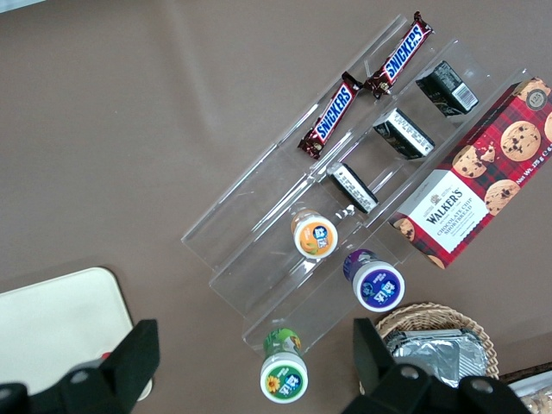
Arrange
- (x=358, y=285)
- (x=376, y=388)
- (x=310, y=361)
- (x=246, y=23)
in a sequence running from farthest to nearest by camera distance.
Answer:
(x=310, y=361), (x=246, y=23), (x=358, y=285), (x=376, y=388)

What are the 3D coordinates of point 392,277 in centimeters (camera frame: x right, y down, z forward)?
(12.1, 7.9, 37.2)

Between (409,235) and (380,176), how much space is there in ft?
0.620

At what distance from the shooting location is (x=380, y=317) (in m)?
0.609

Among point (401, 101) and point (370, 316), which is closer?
point (401, 101)

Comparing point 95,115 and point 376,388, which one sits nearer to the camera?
point 376,388

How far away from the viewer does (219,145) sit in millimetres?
571

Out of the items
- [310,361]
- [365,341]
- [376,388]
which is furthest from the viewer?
[310,361]

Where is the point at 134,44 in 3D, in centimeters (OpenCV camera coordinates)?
(-23.4, -25.5, 54.8)

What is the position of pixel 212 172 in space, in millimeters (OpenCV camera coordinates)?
(-115, -53, 574)

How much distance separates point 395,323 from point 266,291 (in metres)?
0.219

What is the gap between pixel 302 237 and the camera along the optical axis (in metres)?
0.393

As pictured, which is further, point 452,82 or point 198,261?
point 198,261

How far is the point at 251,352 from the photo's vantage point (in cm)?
60.8

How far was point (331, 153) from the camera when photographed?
1.815ft

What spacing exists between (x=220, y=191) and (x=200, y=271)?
0.144 meters

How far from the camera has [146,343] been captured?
0.124 metres

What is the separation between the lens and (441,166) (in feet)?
1.448

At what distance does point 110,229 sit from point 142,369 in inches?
20.09

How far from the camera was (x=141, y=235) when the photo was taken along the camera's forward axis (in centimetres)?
57.9

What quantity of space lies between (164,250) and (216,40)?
357mm

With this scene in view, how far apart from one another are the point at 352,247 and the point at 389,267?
19.2 centimetres

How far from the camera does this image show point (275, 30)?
1.821 feet
